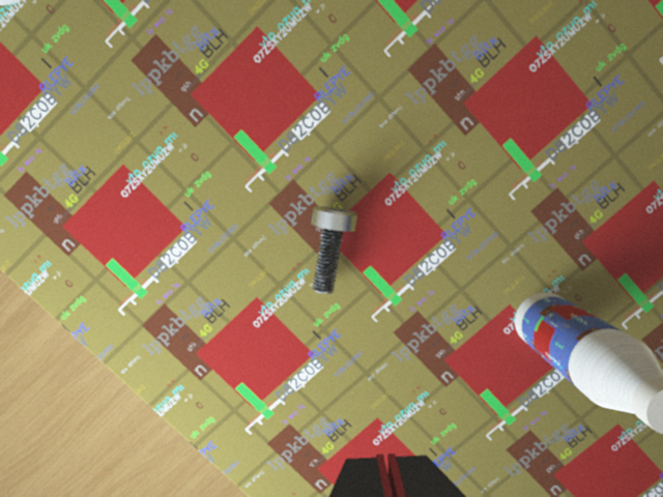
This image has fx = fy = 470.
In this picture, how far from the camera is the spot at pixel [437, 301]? The camera is 17.0 in from the spot at pixel [437, 301].
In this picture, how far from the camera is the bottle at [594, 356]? The camera is 12.4 in from the bottle at [594, 356].
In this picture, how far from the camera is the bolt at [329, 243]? The camera is 15.5 in from the bolt at [329, 243].
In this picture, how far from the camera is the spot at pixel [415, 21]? The camera is 15.4 in from the spot at pixel [415, 21].
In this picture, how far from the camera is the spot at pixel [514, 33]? The camera is 15.4 in from the spot at pixel [514, 33].
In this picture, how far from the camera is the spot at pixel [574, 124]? The camera is 16.0 in from the spot at pixel [574, 124].
